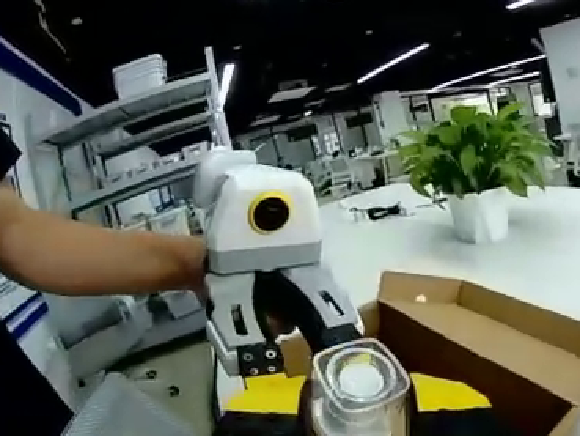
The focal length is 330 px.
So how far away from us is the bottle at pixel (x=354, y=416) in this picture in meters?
The bottle at pixel (x=354, y=416) is at a depth of 0.09 m.
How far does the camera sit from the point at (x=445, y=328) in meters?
The distance from the camera to the point at (x=445, y=328) is 0.33 m.
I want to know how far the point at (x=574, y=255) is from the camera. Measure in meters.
From where the picture was taken, the point at (x=574, y=255) is about 0.46 m away.
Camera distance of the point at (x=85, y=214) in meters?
Relative to the camera, the point at (x=85, y=214) sits at a depth of 2.95 m.
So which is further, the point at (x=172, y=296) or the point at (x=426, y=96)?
Of the point at (x=172, y=296) and the point at (x=426, y=96), the camera is farther from the point at (x=426, y=96).
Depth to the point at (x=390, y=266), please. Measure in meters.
The depth of the point at (x=390, y=266) is 0.73 m.
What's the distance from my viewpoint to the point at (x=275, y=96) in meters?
Looking through the camera, the point at (x=275, y=96) is about 5.89 m away.
